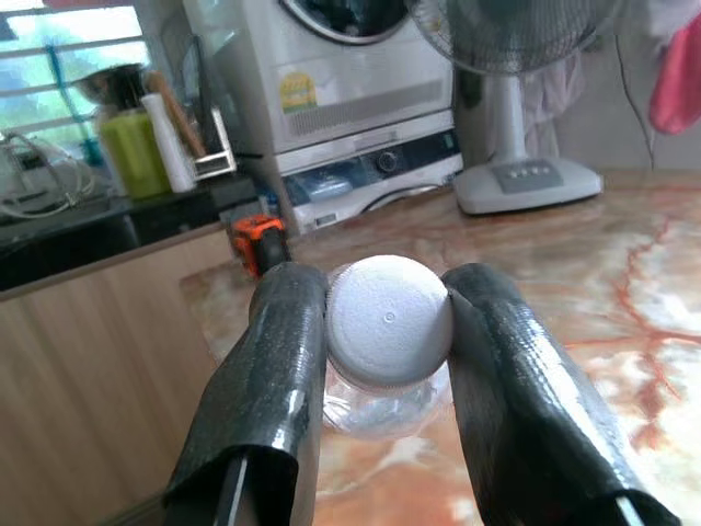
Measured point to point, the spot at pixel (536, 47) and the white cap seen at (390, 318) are 31.2 inches apart.
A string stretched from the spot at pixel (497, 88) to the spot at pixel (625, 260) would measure 17.2 inches.
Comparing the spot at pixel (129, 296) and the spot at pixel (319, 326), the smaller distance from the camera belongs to the spot at pixel (319, 326).
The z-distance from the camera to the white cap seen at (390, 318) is 3.5 inches.
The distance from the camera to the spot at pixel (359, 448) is 12.6 inches.
